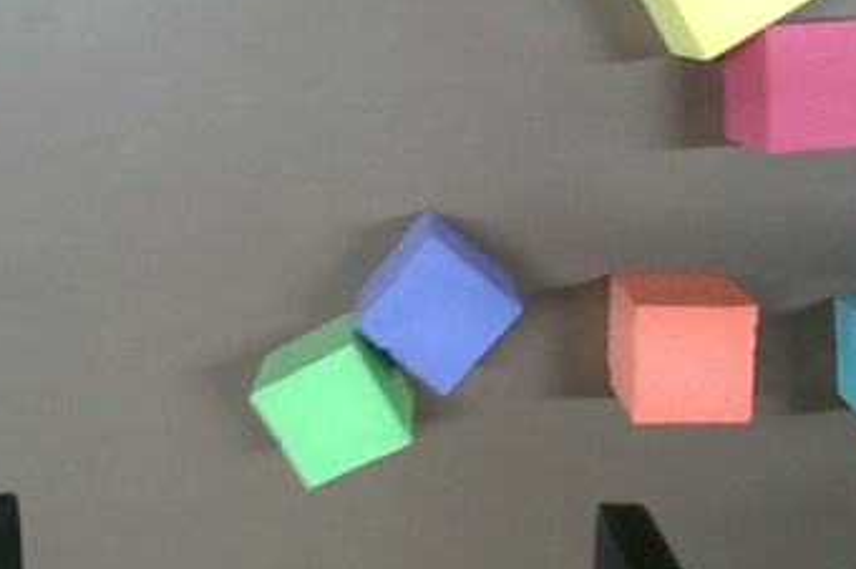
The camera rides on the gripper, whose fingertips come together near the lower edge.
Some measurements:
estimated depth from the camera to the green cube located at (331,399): 0.49 m
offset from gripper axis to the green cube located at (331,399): Left by 0.01 m; down by 0.07 m
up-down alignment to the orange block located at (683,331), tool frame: Down by 0.04 m
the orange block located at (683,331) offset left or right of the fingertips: Right by 0.16 m
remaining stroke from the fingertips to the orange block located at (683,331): 0.31 m
